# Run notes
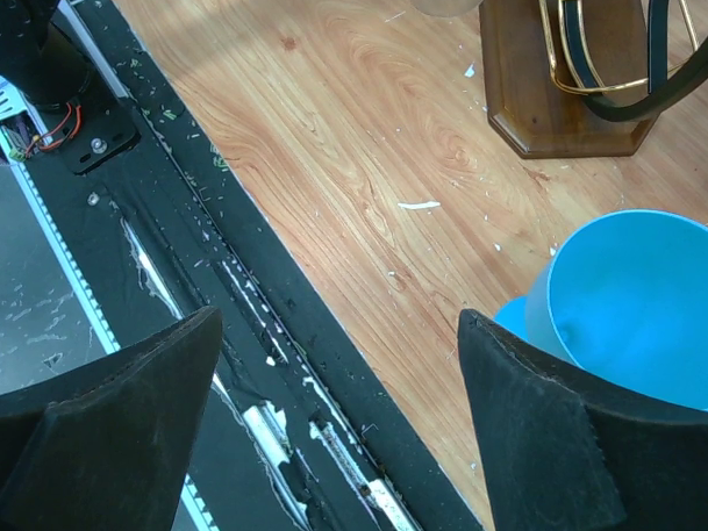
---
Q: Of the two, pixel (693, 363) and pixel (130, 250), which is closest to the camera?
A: That's pixel (693, 363).
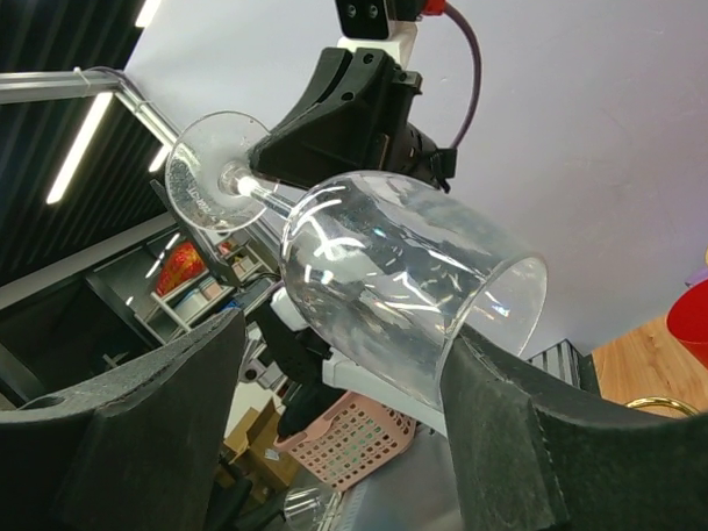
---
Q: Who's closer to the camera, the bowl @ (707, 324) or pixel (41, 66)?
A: The bowl @ (707, 324).
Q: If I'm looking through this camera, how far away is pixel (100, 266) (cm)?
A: Pixel (100, 266) sits about 422.0 centimetres away.
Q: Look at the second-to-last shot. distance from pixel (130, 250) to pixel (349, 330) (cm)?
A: Just about 20.2 centimetres.
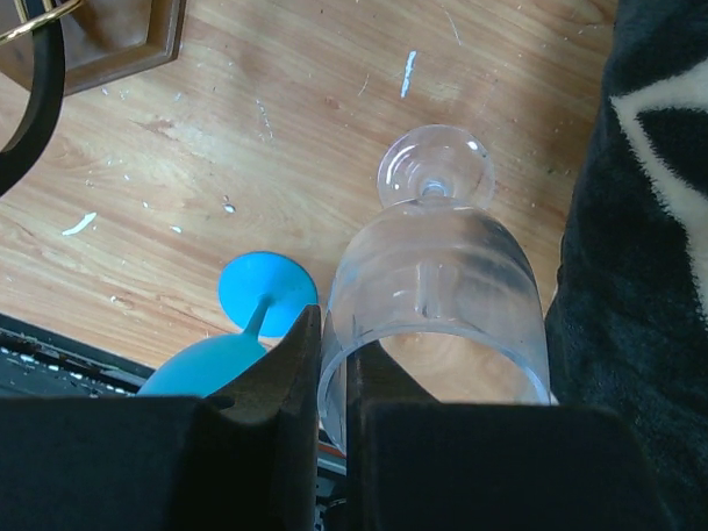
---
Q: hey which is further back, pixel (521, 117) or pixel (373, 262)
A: Pixel (521, 117) sits farther back.
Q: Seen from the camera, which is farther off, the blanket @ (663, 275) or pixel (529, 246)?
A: The farther one is pixel (529, 246).
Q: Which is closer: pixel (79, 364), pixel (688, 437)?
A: Pixel (688, 437) is closer.
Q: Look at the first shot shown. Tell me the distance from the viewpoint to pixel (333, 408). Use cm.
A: Pixel (333, 408) sits about 34.3 centimetres away.
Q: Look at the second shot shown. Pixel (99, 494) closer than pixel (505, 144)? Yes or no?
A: yes
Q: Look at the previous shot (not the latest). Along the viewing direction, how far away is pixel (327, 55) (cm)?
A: Roughly 31.3 centimetres.
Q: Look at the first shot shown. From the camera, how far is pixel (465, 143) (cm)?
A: Depth: 38.6 centimetres.
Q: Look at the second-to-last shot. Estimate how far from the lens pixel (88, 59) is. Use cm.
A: It's 246.3 centimetres away.
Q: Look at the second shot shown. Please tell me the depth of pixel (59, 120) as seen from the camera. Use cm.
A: Somewhere near 272.7 centimetres.
